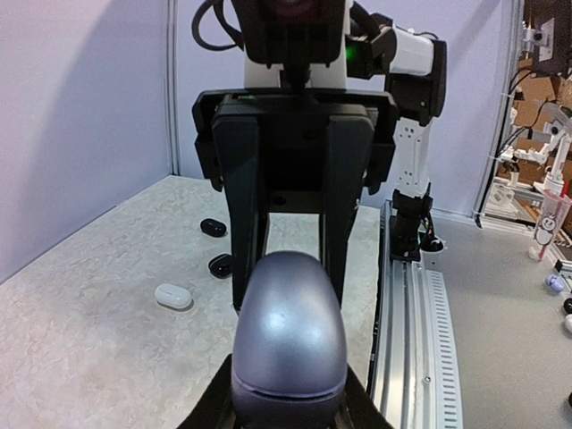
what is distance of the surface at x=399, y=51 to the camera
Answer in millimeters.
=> about 296 mm
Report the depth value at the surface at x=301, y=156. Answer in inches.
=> about 6.1 in
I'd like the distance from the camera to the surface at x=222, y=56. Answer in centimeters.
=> about 84.8 cm
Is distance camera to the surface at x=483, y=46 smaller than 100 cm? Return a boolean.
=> true
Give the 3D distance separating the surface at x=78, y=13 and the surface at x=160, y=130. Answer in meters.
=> about 0.487 m
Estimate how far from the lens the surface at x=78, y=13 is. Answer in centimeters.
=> about 50.5 cm
